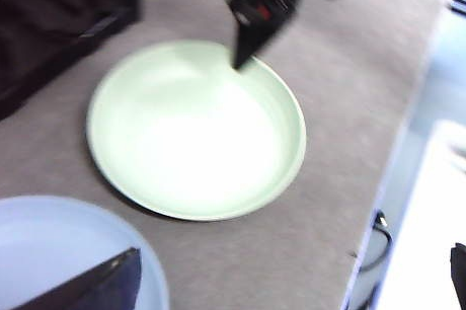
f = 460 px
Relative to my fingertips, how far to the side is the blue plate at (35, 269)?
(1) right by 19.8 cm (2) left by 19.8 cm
2

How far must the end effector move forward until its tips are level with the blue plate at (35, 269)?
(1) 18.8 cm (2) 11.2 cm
1

